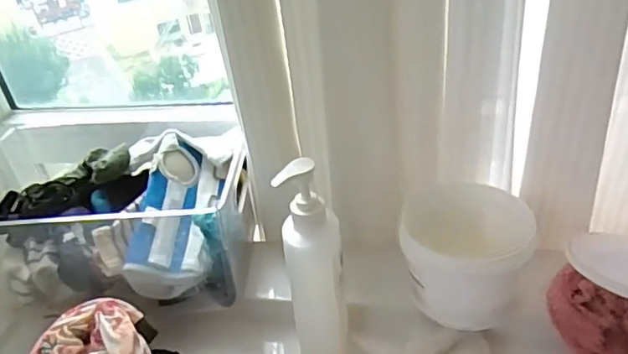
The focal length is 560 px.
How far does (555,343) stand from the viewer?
1.864ft

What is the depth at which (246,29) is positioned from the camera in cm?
51.7

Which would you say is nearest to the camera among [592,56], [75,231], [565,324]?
[592,56]

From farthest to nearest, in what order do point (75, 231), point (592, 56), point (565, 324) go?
point (75, 231)
point (565, 324)
point (592, 56)

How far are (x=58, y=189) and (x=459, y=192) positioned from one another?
465 mm

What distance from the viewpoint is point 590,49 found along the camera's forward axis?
483mm

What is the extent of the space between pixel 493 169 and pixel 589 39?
0.160 metres

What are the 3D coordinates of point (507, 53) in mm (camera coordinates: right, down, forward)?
(175, -112, 502)

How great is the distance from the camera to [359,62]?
53.1 cm

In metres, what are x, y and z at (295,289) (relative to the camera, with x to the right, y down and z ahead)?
(-0.018, 0.109, 0.536)

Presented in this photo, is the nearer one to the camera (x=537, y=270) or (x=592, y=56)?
(x=592, y=56)

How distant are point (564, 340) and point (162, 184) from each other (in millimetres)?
472

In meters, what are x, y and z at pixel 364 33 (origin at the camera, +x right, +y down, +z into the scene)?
(0.047, -0.132, 0.512)

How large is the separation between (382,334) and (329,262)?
0.489ft

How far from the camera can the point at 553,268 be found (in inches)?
22.34

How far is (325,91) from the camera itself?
0.552 meters

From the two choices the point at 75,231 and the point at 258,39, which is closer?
the point at 258,39

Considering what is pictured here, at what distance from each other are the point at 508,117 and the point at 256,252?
34.5 cm

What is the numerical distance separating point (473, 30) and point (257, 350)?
454 mm

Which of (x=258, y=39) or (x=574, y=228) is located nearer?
(x=258, y=39)

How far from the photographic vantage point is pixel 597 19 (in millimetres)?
466

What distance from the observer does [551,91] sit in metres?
0.523

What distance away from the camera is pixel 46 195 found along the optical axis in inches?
26.34
